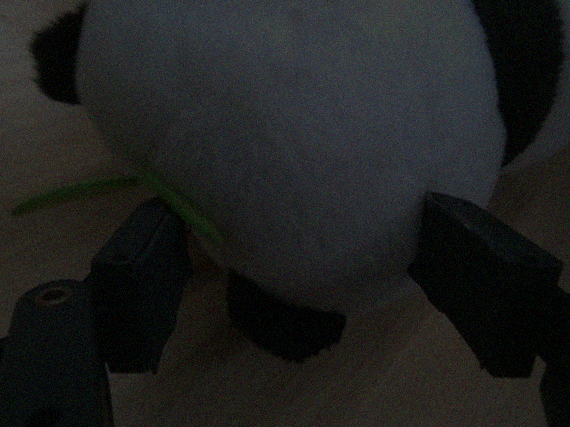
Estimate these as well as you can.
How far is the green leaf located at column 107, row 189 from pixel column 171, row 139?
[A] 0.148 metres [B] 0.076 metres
[B] 0.076 metres
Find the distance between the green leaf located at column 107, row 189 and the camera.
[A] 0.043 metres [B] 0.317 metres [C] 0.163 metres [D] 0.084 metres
[C] 0.163 metres
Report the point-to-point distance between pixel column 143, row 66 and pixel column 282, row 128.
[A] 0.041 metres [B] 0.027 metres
[A] 0.041 metres
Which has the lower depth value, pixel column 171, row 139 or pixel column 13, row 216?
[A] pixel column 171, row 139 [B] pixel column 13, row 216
[A] pixel column 171, row 139
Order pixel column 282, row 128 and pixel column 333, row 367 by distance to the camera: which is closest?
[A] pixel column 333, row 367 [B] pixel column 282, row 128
[B] pixel column 282, row 128
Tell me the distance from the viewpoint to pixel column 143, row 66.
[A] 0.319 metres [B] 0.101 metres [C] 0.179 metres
[B] 0.101 metres
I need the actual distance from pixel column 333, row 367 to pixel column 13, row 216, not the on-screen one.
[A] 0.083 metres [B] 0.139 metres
[B] 0.139 metres
